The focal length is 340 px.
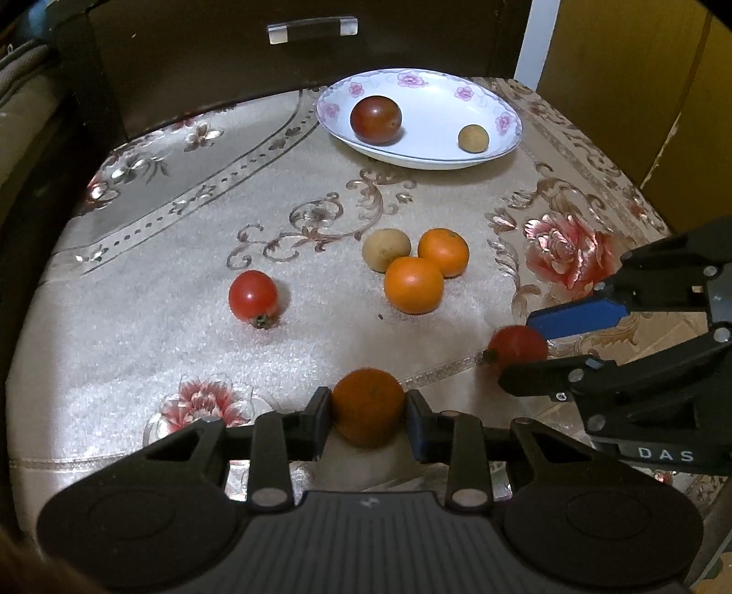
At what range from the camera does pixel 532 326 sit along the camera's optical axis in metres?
0.167

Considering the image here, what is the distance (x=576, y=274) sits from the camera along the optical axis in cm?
20.6

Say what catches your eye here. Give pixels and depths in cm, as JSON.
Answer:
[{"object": "small brown fruit", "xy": [474, 138], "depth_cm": 24.1}, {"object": "plate", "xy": [499, 151], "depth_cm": 23.2}, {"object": "dark tomato", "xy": [376, 119], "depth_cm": 23.3}, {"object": "orange", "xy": [368, 407], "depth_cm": 13.3}]

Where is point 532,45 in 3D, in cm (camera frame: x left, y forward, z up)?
(-44.8, 62.2, 73.7)

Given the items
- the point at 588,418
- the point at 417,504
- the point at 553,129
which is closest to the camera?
the point at 417,504

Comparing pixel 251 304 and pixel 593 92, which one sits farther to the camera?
pixel 593 92

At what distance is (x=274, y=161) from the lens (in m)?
0.255

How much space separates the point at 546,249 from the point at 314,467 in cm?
20.5

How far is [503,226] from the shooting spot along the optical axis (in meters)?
0.226

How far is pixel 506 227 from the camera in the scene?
0.225m

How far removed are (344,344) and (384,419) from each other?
0.058 m

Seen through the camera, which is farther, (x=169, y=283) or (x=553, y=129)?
(x=553, y=129)

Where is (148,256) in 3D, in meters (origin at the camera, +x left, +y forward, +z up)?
(0.156, 0.203, 0.042)

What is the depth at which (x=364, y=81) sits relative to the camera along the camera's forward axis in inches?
11.19

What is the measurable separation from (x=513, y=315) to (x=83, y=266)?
0.308m

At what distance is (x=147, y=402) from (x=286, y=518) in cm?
14.7

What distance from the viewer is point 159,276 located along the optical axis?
0.642ft

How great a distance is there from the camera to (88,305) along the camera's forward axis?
0.178 m
